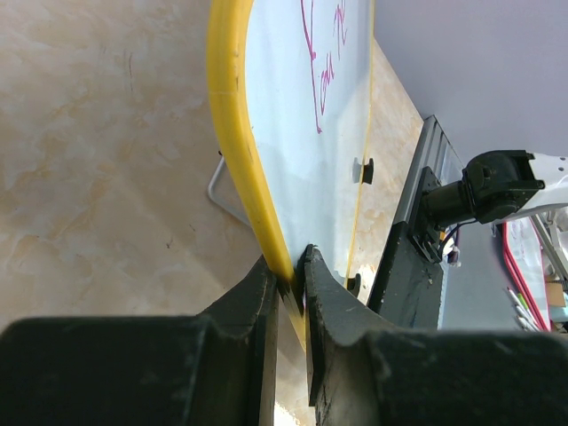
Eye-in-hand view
After a 6.3 centimeters push forward along its pointing axis, is the end effector still shy of the whiteboard at pixel <308, 46>? True or false?

false

